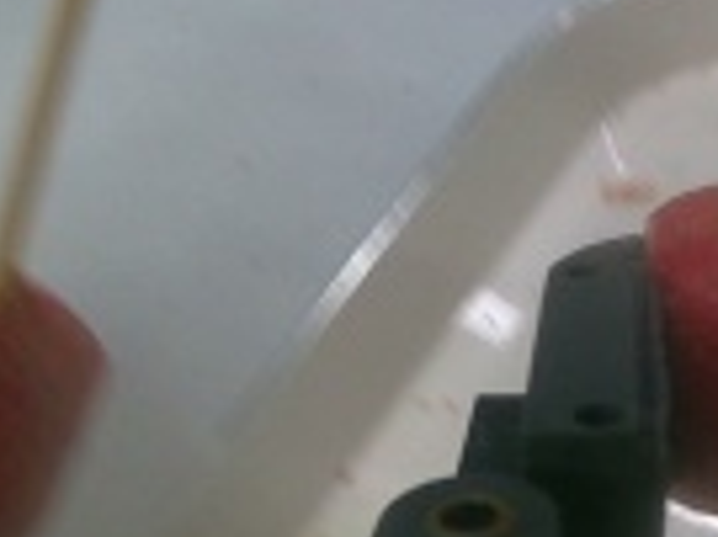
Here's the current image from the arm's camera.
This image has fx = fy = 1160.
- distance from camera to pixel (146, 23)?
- 35.0 centimetres
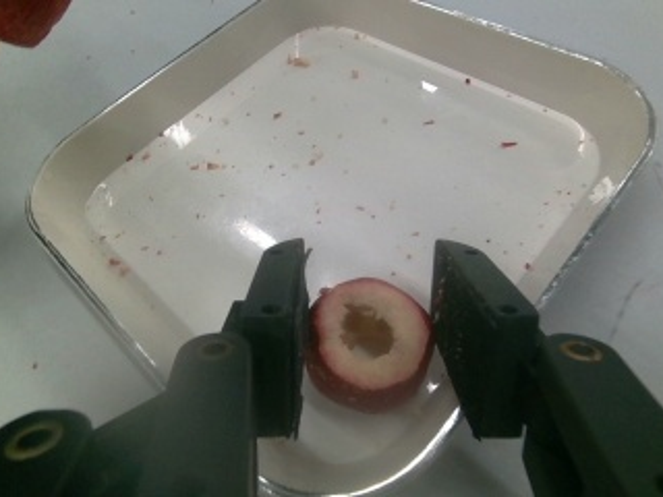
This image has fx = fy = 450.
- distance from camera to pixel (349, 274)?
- 12.7 centimetres
